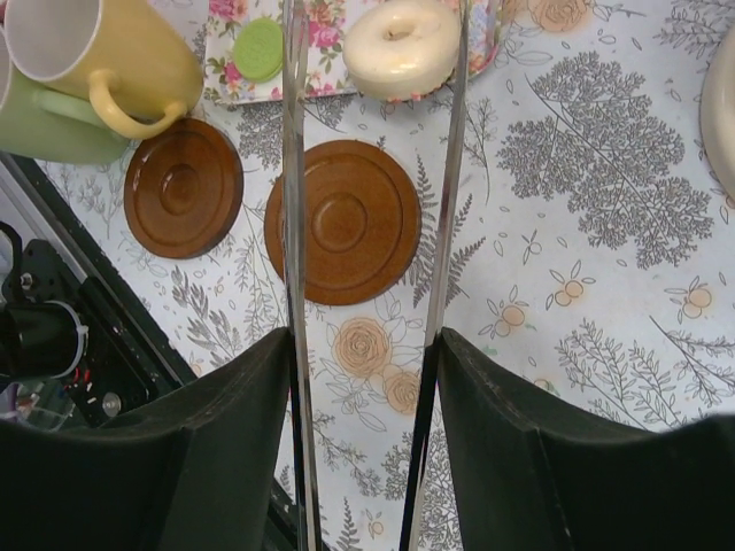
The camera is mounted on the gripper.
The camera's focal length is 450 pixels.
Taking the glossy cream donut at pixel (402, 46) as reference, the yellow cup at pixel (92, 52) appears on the left side in the photo.
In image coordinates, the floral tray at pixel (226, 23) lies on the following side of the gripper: left.
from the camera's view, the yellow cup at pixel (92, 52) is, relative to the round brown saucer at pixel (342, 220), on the left.
